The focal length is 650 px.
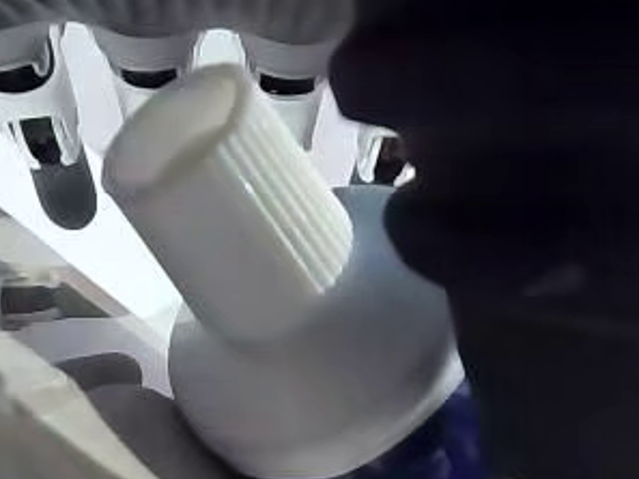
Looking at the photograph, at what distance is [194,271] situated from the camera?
89mm

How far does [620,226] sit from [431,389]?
0.198ft

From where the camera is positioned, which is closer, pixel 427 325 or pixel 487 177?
pixel 487 177

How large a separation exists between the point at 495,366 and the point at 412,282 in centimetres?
3.7

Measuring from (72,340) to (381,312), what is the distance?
0.058 m

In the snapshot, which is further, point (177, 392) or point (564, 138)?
point (177, 392)

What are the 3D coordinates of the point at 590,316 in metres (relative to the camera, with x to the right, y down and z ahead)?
(0.016, 0.005, 0.040)

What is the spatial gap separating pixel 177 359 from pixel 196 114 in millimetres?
39

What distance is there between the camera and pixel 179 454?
9.6 centimetres

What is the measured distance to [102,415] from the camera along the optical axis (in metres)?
0.091

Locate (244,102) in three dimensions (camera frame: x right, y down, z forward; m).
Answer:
(-0.011, -0.019, 0.095)

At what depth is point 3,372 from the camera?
7.5 cm

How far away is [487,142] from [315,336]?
0.142ft

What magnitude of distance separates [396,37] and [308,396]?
47 mm

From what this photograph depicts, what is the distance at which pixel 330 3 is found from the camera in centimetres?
6.9

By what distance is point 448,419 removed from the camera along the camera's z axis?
9.6cm

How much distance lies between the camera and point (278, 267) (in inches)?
3.32

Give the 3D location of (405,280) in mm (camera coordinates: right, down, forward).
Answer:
(11, 5, 81)

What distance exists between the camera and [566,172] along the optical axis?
0.038m

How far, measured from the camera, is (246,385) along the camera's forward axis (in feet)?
0.299

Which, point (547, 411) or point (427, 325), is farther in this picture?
point (427, 325)
